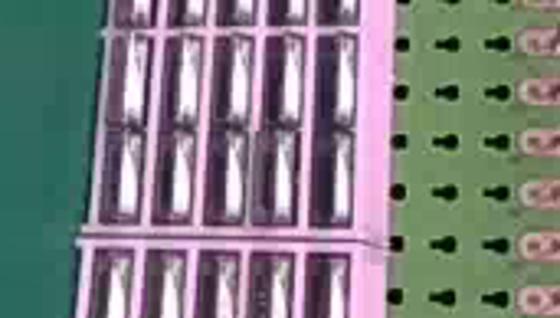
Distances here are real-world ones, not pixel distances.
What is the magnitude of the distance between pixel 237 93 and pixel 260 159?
2.18 inches

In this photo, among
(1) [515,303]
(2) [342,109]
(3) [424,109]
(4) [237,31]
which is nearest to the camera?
(2) [342,109]

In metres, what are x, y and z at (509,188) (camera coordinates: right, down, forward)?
(0.219, 0.029, 0.653)

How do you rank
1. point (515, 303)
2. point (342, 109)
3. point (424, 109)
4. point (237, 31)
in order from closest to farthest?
point (342, 109)
point (237, 31)
point (515, 303)
point (424, 109)

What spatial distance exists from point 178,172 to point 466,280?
279 millimetres

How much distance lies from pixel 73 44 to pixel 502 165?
383mm

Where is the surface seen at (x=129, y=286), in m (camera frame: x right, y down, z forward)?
(-0.110, 0.097, 0.569)

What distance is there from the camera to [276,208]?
0.543 meters

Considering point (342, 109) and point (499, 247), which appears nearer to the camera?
point (342, 109)

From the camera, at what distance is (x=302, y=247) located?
0.534 m

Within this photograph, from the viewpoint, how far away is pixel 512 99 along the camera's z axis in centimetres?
66.0

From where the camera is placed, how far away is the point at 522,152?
649mm

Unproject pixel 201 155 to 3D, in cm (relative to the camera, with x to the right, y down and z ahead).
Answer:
(-5.7, -0.2, 57.1)

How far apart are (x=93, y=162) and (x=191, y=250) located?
0.111 m

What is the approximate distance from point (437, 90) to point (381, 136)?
96 mm

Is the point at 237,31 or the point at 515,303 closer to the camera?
the point at 237,31

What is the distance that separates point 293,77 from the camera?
22.11 inches

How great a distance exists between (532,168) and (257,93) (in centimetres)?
27.2

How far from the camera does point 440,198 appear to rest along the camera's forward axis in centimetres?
68.3

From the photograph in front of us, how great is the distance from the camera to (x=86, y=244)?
1.923 ft

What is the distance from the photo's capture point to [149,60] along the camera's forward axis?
1.967 ft

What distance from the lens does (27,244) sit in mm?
531

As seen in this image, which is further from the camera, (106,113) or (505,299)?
(505,299)
